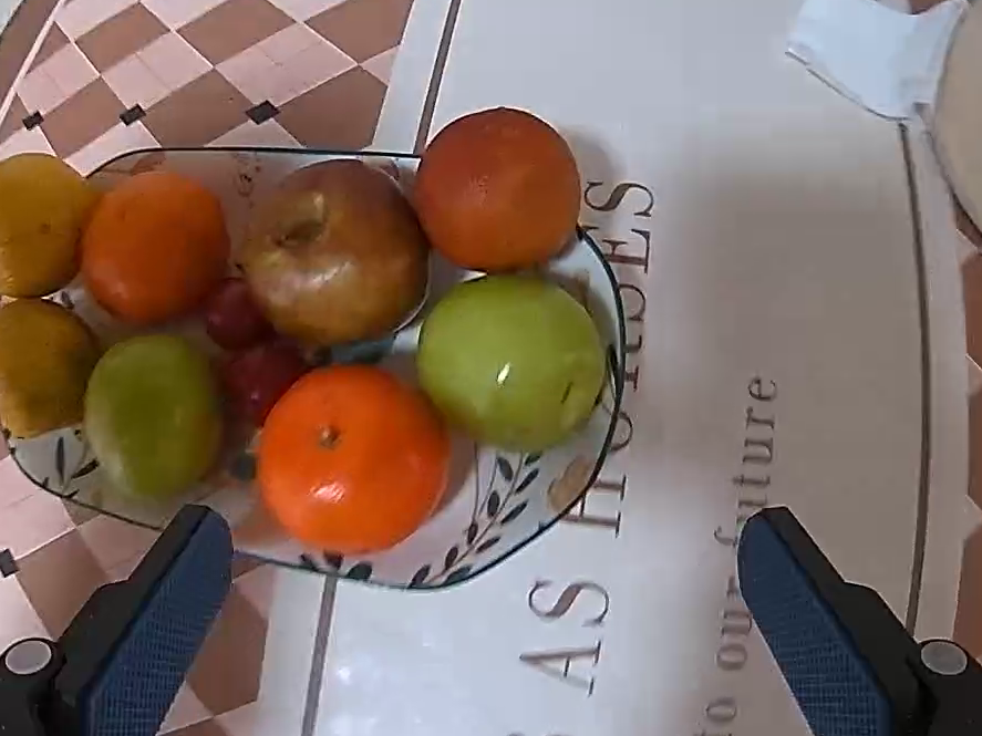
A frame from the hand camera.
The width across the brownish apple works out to 5.9 cm.
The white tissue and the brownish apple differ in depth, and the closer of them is the brownish apple.
